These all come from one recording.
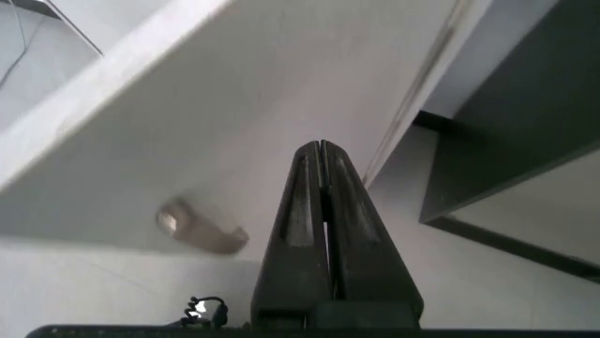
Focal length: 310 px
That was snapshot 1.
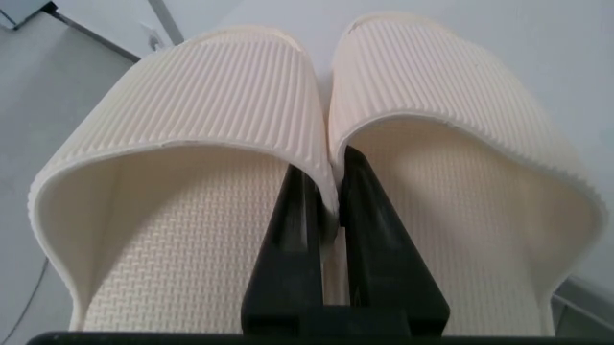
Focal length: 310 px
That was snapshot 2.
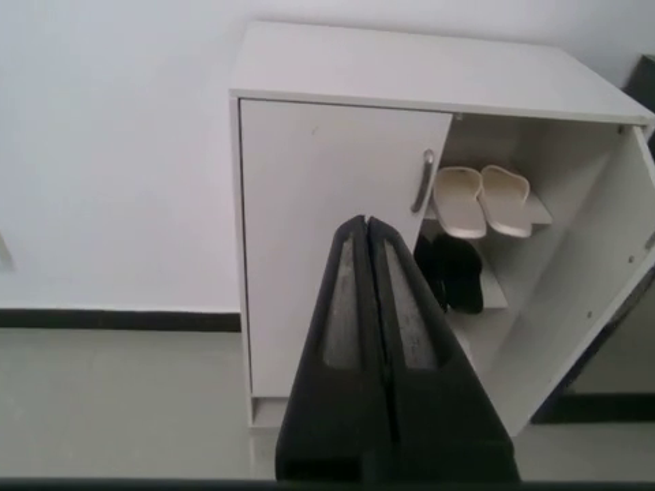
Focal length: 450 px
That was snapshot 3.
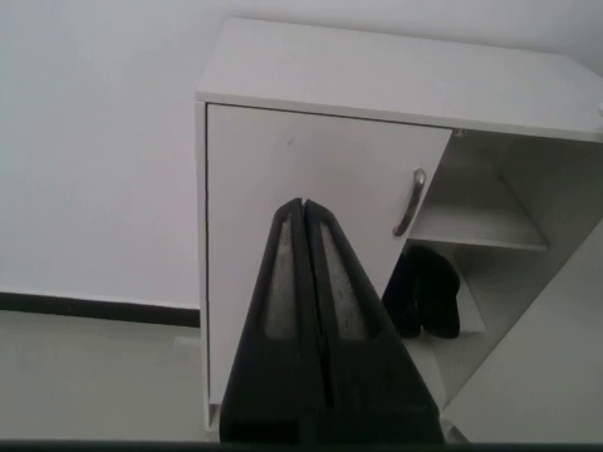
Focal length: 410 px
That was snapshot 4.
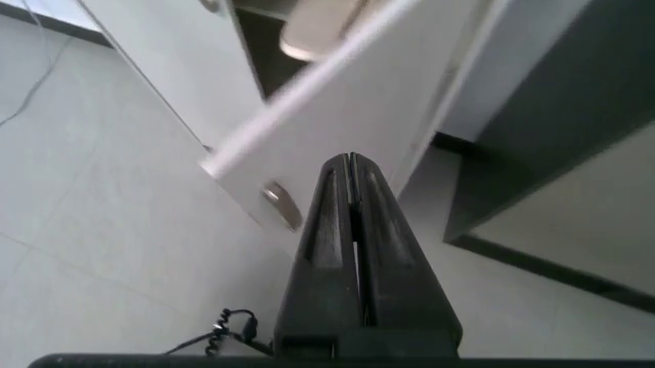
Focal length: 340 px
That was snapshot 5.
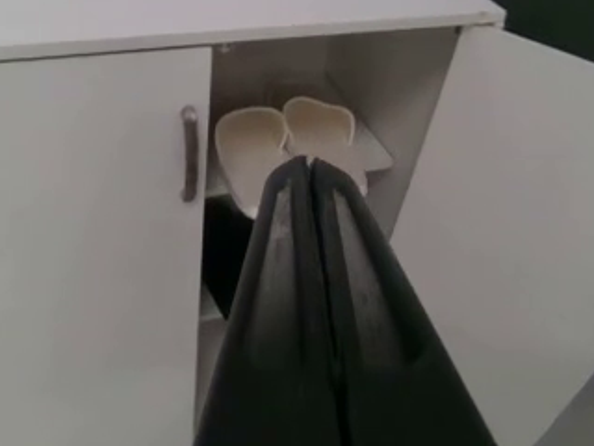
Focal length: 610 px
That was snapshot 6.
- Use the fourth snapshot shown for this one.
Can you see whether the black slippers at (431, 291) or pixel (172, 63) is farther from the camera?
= black slippers at (431, 291)
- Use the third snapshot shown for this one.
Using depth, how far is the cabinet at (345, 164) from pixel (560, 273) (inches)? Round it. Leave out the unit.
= 13
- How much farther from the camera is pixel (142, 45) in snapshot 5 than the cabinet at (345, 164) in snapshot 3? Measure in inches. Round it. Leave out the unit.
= 9
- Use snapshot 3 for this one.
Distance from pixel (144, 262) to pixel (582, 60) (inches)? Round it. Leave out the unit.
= 31
